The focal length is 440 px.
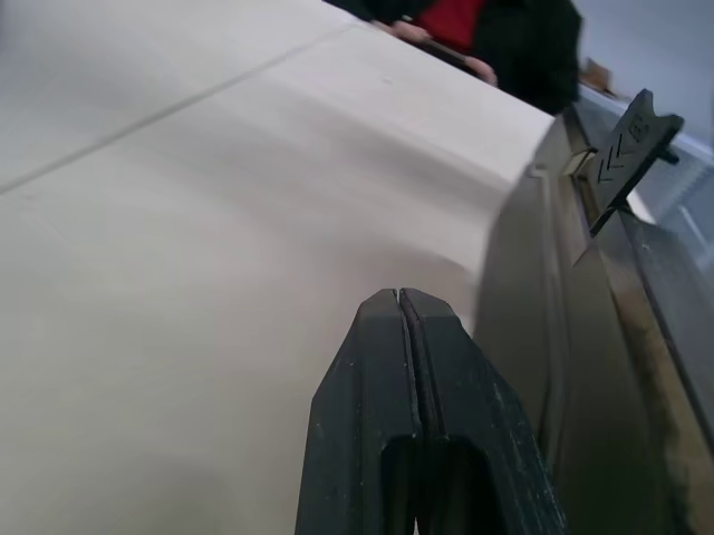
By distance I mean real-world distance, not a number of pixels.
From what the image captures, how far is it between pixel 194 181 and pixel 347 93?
211 millimetres

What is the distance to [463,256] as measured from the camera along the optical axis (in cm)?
24.5

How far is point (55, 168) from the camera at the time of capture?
17.9 cm

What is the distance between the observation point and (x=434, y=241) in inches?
9.64

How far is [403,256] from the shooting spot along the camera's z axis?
0.222m

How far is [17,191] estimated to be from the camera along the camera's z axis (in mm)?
163

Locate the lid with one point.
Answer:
(559, 289)

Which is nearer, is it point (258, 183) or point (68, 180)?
point (68, 180)

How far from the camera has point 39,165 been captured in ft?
0.579

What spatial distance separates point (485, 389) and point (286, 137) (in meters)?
0.238

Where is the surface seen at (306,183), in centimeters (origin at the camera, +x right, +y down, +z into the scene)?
(-2.8, -4.7, 24.0)

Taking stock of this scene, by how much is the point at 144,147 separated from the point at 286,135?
0.089 metres

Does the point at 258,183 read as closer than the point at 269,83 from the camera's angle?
Yes

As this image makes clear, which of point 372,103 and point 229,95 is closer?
point 229,95

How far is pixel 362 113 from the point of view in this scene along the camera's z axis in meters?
0.350

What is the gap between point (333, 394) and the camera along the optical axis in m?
0.065

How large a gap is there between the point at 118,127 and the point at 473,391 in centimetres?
22.1

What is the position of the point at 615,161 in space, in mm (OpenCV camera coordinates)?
(70, -30, 119)
